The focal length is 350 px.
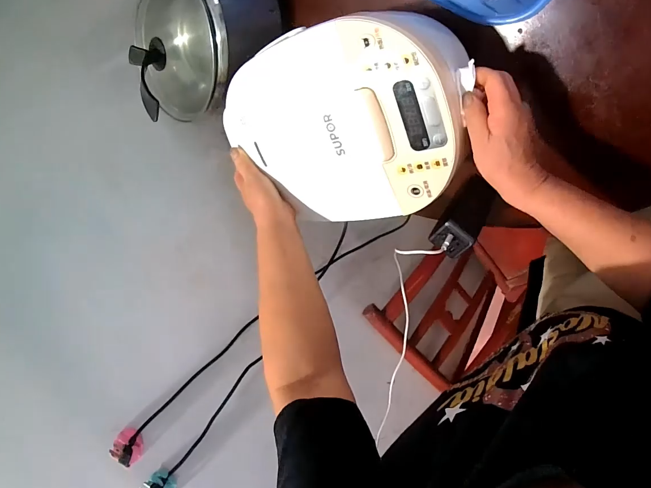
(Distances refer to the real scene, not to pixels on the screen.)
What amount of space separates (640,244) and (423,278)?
21.87 inches

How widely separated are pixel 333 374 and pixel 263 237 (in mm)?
180

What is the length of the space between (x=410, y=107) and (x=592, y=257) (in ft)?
0.738

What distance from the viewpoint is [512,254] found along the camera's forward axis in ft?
2.942

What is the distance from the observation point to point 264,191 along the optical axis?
0.440 metres

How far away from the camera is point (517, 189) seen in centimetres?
27.7

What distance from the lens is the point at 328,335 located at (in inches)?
15.48

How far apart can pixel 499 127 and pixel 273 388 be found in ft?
1.128

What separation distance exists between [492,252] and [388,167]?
2.330 ft

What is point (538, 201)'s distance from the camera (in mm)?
272

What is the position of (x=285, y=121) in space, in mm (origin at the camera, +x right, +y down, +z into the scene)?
(-50, -137, 377)

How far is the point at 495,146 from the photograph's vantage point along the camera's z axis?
0.269 meters

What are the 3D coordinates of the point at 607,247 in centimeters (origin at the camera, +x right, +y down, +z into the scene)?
(24.7, -0.2, 23.4)

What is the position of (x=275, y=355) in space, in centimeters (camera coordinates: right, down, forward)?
(-5.8, 11.9, 36.6)

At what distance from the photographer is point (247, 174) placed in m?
0.445

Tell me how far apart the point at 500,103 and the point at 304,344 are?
31.1 centimetres

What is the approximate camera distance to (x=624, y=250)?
222 mm

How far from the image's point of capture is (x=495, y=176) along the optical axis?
284mm
